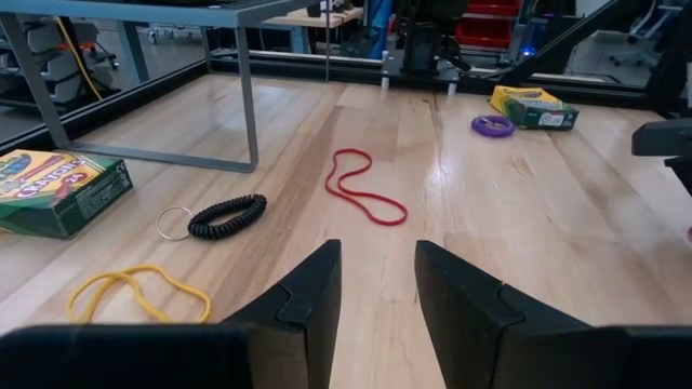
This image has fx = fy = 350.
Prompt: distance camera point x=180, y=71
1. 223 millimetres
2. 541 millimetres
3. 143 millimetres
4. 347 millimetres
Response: 2

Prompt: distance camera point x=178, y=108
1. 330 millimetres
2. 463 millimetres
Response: 2

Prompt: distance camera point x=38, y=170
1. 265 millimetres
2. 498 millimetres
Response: 1

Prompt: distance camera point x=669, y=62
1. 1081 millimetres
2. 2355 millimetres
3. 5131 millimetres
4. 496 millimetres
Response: 4

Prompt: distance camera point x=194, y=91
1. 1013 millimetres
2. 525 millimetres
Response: 2

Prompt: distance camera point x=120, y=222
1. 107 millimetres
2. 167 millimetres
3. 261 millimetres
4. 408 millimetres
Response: 3

